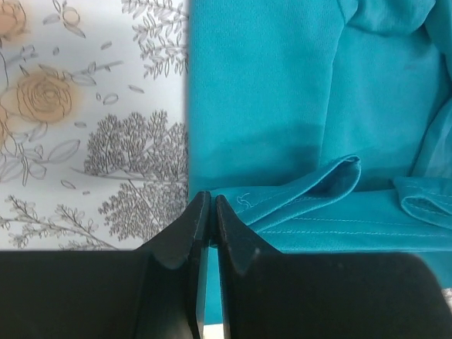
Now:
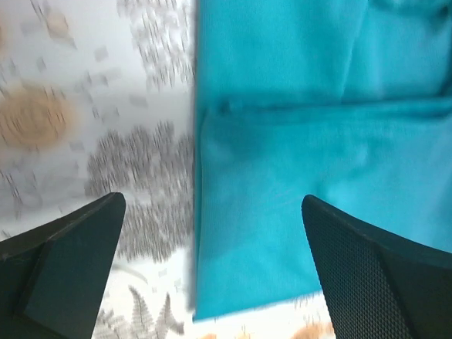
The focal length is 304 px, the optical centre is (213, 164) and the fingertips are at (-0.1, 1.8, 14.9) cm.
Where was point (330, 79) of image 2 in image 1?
[313, 97]
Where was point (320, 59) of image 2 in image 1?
[302, 76]
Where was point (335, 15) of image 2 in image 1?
[313, 36]
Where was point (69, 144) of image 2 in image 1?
[73, 122]
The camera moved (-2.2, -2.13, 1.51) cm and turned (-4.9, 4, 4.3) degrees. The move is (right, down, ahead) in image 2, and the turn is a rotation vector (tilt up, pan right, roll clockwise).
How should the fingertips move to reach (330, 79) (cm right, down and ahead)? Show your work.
Match in image 1: (313, 97)
Lens distortion: small
With the camera's turn undone = (313, 97) rotated by (4.9, -4, -4.3) degrees = (286, 64)
Shift in x = 286 − 330 = -44 px
Pixels from centre = 286 − 213 = 73 px
Depth = (focal length × move right − pixels from centre × move ahead) / shift = (304 × (-2.2) − 73 × 1.51) / (-44) = (-668.8 − 110.23) / (-44) = -779.03 / (-44) = 17.7 cm
Right of the camera = (x − centre x) × depth / focal length = (330 − 213) × 17.7 / 304 = 6.8 cm
Down from the camera = (y − centre y) × depth / focal length = (79 − 164) × 17.7 / 304 = -4.9 cm
From the fingertips = (right, down, depth) − fingertips = (6.8, -4.9, 17.7) − (-0.1, 1.8, 14.9) = (6.9, -6.7, 2.8) cm
If I closed now, would that point be between the fingertips? no
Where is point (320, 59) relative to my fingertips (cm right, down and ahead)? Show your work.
Match in image 1: (302, 76)
Lens distortion: small
With the camera's turn undone = (302, 76) rotated by (4.9, -4, -4.3) degrees = (274, 43)
Shift in x = 274 − 320 = -46 px
Pixels from centre = 274 − 213 = 61 px
Depth = (focal length × move right − pixels from centre × move ahead) / shift = (304 × (-2.2) − 61 × 1.51) / (-46) = (-668.8 − 92.11) / (-46) = -760.91 / (-46) = 16.5 cm
Right of the camera = (x − centre x) × depth / focal length = (320 − 213) × 16.5 / 304 = 5.8 cm
Down from the camera = (y − centre y) × depth / focal length = (59 − 164) × 16.5 / 304 = -5.7 cm
From the fingertips = (right, down, depth) − fingertips = (5.8, -5.7, 16.5) − (-0.1, 1.8, 14.9) = (5.9, -7.5, 1.6) cm
If I closed now, would that point be between the fingertips? no
